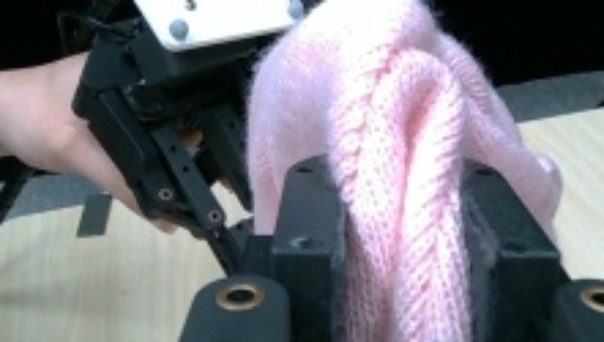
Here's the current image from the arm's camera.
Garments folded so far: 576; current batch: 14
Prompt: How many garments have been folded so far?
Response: So far, 576 garments have been folded.

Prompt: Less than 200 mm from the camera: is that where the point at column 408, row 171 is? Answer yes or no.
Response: Yes.

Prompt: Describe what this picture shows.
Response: Black gripper jaws hold a piece of pink knitted fabric over a pale wood-look surface, while a person's hand is next to another black mechanical device on the left.

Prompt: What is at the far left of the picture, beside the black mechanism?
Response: A person's hand and wrist

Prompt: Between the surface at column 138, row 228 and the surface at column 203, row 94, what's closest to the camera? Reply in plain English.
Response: The nearer one is the surface at column 203, row 94.

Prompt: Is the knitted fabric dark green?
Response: No, the knitted fabric is pink.

